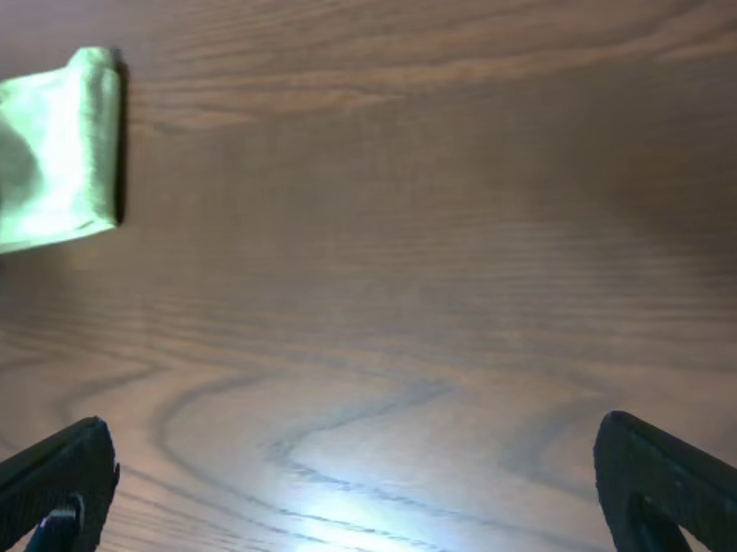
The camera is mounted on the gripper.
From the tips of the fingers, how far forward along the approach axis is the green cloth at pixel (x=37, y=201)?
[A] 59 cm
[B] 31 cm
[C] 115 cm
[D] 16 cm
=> [B] 31 cm
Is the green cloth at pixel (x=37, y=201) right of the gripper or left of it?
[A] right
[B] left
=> [B] left
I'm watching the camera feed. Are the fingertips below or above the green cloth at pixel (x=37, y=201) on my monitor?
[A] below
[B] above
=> [A] below
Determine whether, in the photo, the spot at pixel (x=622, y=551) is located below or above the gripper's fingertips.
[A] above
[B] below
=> [B] below
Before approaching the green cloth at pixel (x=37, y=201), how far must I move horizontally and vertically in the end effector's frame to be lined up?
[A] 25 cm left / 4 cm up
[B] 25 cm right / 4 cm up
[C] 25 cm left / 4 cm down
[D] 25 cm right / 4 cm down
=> [C] 25 cm left / 4 cm down
